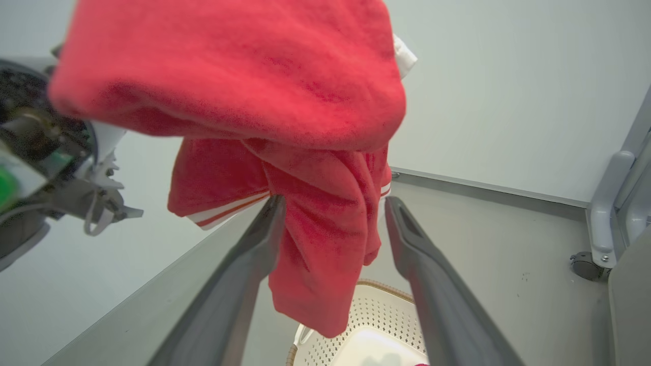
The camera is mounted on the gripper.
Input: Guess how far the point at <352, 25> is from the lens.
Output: 9.5 cm.
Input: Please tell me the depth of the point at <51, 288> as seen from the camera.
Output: 55.4 cm.
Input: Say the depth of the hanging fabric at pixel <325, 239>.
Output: 12.2 cm.
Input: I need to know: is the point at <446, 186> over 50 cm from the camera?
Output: Yes.
